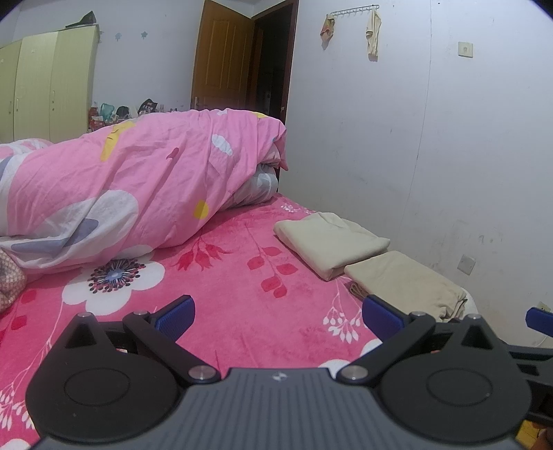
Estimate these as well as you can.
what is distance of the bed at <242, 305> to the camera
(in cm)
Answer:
Its depth is about 46.5 centimetres.
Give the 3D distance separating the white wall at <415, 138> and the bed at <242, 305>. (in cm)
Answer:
approx 124.6 centimetres
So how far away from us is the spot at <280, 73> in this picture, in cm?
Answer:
205.6 centimetres or so.
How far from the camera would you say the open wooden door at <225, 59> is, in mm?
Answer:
The open wooden door at <225, 59> sits about 1986 millimetres away.
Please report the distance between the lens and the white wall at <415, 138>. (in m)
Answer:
That's 1.168 metres.
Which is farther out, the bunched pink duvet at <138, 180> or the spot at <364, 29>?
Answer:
The spot at <364, 29>.
